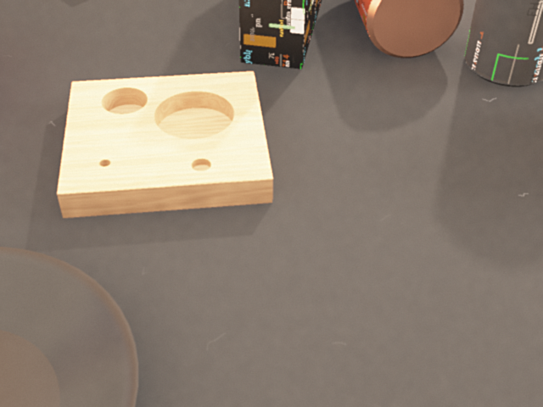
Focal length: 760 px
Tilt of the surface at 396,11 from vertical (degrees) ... 0°
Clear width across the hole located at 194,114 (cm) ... 5.3 cm
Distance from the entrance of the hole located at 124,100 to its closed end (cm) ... 1.5 cm
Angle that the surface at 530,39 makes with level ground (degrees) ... 90°
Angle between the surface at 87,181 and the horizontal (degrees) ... 0°
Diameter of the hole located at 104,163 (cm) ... 0.7 cm
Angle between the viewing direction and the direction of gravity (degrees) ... 47°
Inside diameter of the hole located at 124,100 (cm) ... 3.1 cm
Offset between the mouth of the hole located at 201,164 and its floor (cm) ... 0.5 cm
